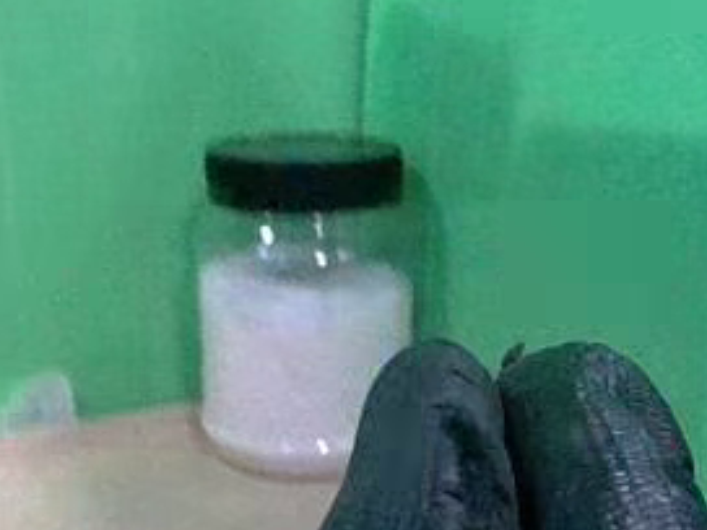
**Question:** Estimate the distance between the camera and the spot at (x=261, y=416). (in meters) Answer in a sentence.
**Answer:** The spot at (x=261, y=416) sits about 0.510 m away.

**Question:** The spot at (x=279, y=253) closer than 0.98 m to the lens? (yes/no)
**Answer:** Yes.

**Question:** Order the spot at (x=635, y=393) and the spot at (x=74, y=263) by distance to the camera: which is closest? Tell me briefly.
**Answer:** The spot at (x=635, y=393), by the look of it.

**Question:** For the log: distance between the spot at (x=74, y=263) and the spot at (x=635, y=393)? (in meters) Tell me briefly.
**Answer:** Somewhere around 0.512 m.

